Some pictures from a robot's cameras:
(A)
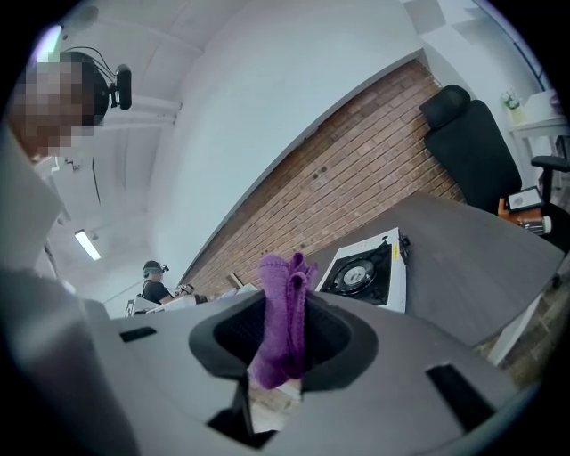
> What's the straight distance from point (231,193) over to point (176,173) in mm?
935 mm
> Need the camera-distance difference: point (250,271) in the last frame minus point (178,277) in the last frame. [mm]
-968 mm
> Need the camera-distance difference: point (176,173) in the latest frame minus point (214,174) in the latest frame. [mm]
235 mm
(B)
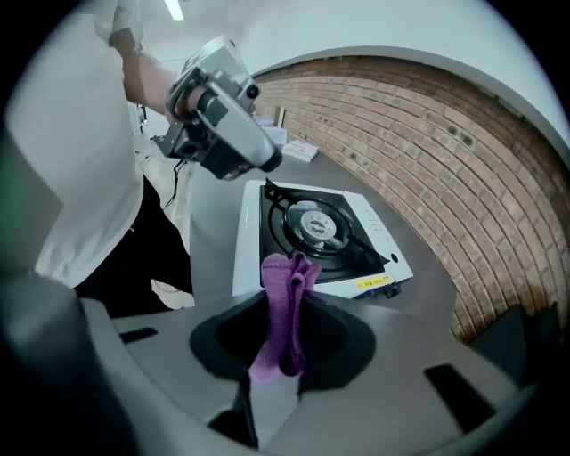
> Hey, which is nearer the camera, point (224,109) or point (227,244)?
point (224,109)
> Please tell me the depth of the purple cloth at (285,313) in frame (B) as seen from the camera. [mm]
91 mm
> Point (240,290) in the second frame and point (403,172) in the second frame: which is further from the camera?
point (403,172) in the second frame
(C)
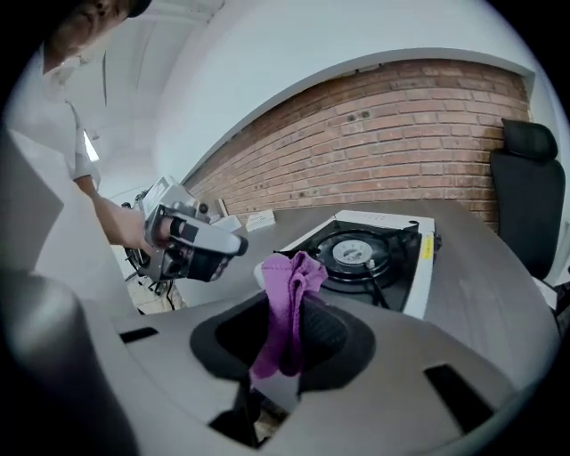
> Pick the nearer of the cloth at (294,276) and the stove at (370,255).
the cloth
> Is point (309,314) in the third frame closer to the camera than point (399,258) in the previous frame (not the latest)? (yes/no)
yes
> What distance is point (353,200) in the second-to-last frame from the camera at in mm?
326 mm
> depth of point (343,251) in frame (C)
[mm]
232 mm
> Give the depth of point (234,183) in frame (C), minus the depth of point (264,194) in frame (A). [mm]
179 mm
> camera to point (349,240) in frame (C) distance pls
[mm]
247 mm
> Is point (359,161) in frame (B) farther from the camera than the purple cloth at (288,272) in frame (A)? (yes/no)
yes
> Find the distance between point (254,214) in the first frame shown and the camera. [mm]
1158 mm
